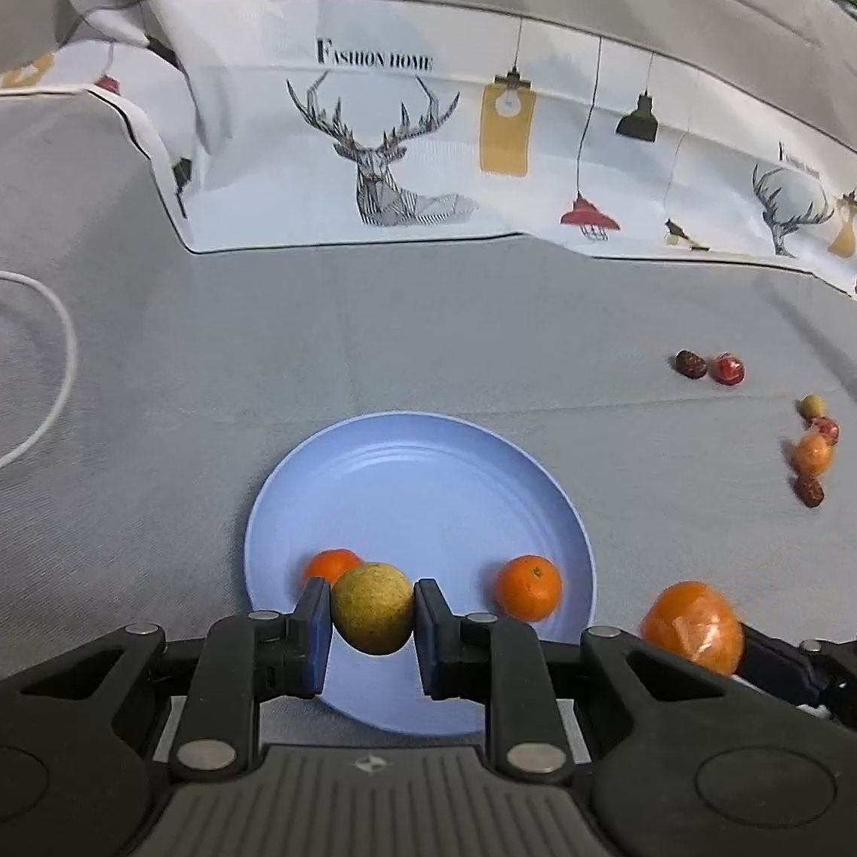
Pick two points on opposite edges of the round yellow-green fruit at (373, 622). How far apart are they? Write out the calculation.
True span ≈ 2.3 cm
Opposite edges: (373, 563), (373, 655)
Span in the image = 655 − 563 = 92 px
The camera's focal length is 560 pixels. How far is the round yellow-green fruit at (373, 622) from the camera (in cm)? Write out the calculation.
Depth = focal length × true span / span in the image = 560 × 2.3 / 92 = 14.0 cm
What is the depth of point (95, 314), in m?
0.292
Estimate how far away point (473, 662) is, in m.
0.097
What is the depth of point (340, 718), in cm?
25.9
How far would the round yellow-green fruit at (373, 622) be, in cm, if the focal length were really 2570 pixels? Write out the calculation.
Depth = focal length × true span / span in the image = 2570 × 2.3 / 92 = 64.2 cm
